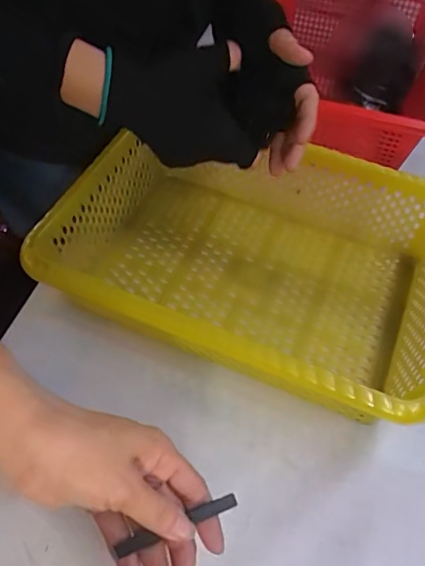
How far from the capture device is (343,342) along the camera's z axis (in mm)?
467

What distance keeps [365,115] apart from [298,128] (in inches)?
5.96

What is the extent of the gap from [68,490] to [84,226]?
0.925 ft

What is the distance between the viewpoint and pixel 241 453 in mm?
404

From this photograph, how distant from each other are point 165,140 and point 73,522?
30.6 centimetres

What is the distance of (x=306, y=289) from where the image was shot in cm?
49.5

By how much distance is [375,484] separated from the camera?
15.25 inches

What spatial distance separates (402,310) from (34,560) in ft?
1.25

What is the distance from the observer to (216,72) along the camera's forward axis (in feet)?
1.29

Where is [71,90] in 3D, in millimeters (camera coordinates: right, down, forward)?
(-108, -148, 392)

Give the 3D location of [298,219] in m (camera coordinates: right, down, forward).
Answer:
(0.095, -0.070, 0.549)

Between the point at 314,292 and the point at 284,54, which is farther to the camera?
the point at 314,292

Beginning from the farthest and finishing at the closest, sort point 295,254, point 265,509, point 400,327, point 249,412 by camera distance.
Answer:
point 295,254 > point 400,327 > point 249,412 > point 265,509

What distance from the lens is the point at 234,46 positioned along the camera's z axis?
40.0 centimetres

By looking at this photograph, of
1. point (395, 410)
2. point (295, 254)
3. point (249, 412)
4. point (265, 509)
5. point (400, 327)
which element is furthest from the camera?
point (295, 254)

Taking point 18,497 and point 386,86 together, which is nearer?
point 18,497

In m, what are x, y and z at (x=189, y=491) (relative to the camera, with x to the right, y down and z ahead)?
(-0.014, 0.128, 0.300)

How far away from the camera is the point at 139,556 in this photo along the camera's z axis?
0.29m

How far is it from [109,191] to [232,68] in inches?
6.84

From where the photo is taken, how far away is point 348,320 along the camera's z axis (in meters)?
0.48

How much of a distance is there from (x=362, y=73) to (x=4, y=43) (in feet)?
1.43

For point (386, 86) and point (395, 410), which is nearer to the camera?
point (395, 410)

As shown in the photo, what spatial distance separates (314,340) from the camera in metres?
0.47
